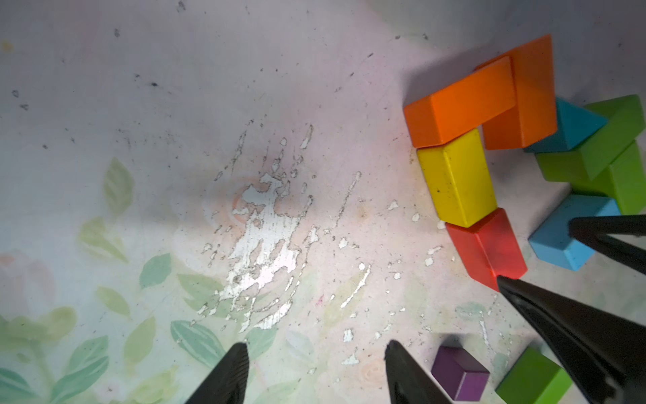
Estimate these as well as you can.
**how much left or right till im lined up with the teal triangle near (x=579, y=122)**
right 18.9 centimetres

**How far should the hand move laterally to line up with the purple cube?**
right 12.1 centimetres

**Give the up/down error between the gripper's forward axis and the purple cube, measured in the wrist camera view.**
down 11.4 centimetres

**Work out where to send the fingers, relative to themselves, to reach the yellow brick near (x=454, y=164).**
right 9.1 centimetres / up 4.7 centimetres / forward 8.5 centimetres

**Does the TCP fall short of the green brick near (x=537, y=382) after 12 centimetres along its heading? (yes/no)**
no

**How far ahead of the fingertips is the purple cube, measured along the gripper's pointing direction?**
approx. 5.2 centimetres

**How far must the end effector travel sideways and vertically to aim directly at the green brick near (x=537, y=382)?**
right 21.6 centimetres / down 15.0 centimetres

